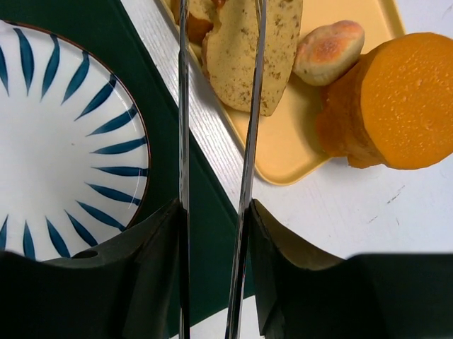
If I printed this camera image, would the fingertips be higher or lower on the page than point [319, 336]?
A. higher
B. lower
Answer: A.
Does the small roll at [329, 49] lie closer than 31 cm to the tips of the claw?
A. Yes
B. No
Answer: A.
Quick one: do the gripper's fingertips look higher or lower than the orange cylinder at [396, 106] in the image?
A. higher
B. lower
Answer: B.
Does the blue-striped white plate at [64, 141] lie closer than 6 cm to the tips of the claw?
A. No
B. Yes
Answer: A.
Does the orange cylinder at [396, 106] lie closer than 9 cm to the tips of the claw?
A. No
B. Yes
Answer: A.
